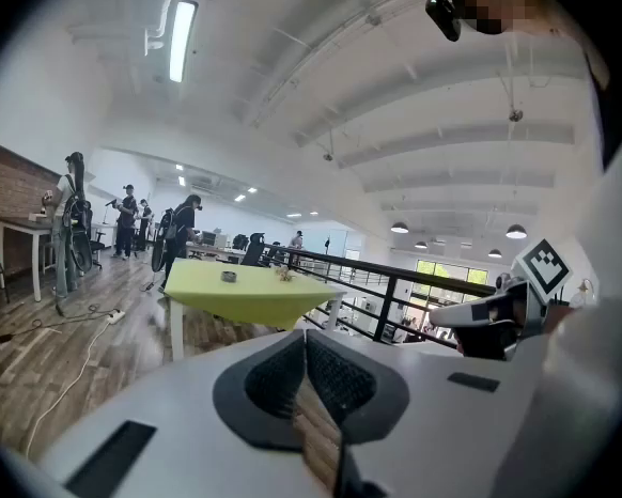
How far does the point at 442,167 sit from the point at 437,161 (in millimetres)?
249

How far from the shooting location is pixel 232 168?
8.976 feet

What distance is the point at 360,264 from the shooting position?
1.364 meters

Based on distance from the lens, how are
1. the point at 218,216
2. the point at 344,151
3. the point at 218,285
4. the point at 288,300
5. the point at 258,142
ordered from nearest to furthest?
the point at 218,285
the point at 288,300
the point at 258,142
the point at 344,151
the point at 218,216

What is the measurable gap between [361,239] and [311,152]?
3506 millimetres

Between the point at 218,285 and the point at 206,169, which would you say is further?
the point at 206,169

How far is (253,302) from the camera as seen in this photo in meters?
0.716

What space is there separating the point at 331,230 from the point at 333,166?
245.7 centimetres

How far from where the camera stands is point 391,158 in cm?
358.5

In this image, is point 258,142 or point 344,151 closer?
point 258,142

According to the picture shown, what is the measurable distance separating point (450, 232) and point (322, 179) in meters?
5.493

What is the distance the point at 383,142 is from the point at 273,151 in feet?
8.102

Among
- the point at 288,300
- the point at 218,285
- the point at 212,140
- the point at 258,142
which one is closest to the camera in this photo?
the point at 218,285

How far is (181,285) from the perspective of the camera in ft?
1.829

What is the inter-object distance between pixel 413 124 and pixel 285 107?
7.945ft

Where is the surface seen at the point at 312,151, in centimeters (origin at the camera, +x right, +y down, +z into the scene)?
(6.2, -251.4, 380.0)

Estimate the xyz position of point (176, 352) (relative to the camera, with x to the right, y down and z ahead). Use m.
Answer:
(-0.591, 0.459, 0.506)

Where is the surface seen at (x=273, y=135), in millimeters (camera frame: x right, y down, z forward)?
(-814, -2546, 3121)

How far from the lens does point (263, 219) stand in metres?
6.419

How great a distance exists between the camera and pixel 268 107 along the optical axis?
2.298 meters

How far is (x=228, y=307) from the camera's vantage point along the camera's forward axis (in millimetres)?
634

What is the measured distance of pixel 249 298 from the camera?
695 mm

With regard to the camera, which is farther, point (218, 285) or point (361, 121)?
point (361, 121)
